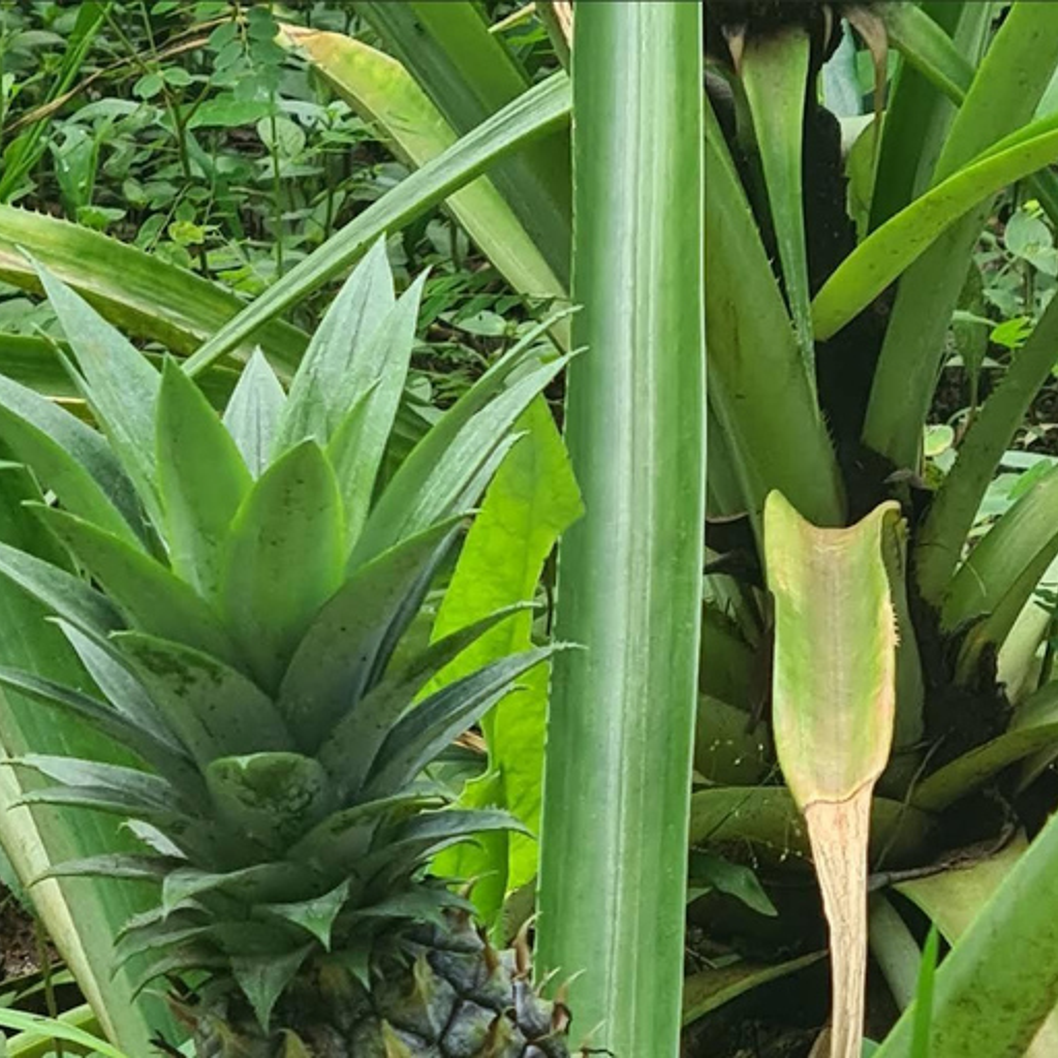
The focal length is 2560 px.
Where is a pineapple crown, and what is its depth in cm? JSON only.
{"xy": [255, 629], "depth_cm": 57.3}
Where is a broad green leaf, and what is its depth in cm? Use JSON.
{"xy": [503, 583], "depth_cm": 67.7}
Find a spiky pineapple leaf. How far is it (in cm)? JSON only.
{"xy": [375, 408], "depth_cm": 58.3}
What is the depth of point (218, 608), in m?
0.571
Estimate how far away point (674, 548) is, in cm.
63.5
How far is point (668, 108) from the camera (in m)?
0.651
